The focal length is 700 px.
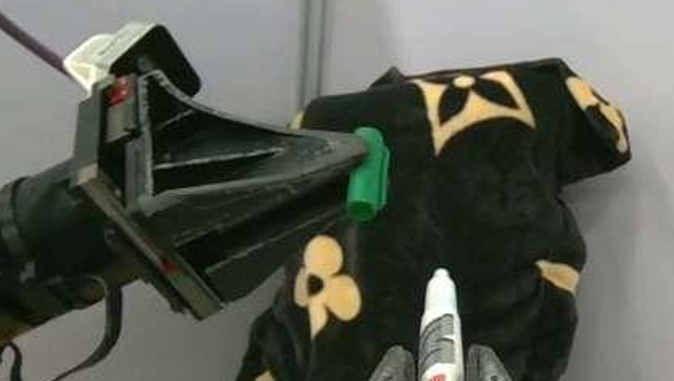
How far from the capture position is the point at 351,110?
2.486 feet

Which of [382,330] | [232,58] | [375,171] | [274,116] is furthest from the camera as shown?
[274,116]

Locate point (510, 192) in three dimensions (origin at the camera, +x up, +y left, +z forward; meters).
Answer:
(-0.001, -0.168, 0.660)

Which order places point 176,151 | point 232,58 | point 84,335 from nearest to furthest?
1. point 176,151
2. point 84,335
3. point 232,58

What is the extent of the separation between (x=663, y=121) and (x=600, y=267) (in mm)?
172

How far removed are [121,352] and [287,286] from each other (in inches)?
8.70

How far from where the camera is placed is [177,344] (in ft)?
2.836

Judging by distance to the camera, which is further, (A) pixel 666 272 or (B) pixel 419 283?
(A) pixel 666 272

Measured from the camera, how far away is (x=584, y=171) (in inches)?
26.95

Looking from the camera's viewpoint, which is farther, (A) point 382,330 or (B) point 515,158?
(B) point 515,158

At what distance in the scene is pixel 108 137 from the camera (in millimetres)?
297

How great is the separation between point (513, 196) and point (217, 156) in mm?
436

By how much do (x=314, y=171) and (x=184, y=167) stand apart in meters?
0.051

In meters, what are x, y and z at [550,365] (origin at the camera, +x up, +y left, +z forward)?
(-0.168, -0.205, 0.636)

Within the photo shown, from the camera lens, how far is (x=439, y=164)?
2.172 feet

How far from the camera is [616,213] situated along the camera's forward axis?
0.719 meters

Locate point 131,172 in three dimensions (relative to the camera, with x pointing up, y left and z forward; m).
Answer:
(0.006, 0.075, 0.279)

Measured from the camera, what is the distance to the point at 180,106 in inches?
12.33

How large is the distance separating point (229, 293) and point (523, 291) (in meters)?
0.429

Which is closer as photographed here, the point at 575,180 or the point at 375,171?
the point at 375,171

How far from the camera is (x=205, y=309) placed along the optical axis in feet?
0.952

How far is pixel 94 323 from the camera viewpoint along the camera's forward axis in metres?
0.787
